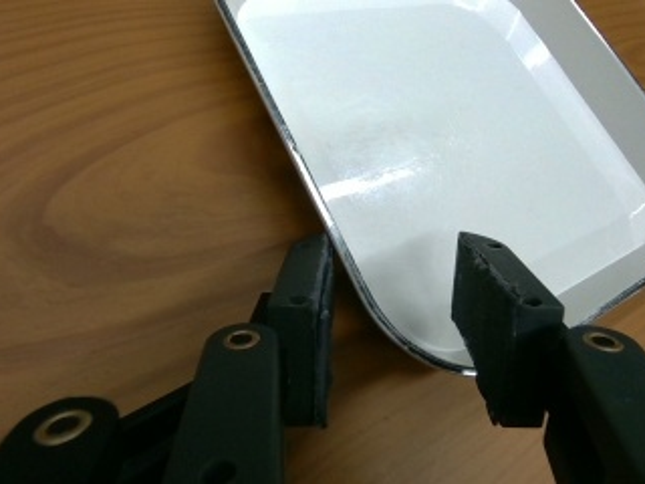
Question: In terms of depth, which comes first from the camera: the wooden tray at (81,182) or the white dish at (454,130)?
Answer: The wooden tray is closer to the camera.

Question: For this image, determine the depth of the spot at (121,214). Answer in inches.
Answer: 4.5 in from the camera.

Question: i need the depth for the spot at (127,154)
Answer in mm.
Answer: Maybe 122 mm.

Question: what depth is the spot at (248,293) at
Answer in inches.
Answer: 4.5 in, roughly.

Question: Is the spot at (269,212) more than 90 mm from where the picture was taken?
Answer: yes

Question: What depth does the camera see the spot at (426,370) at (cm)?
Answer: The camera is 11.6 cm from the spot at (426,370).

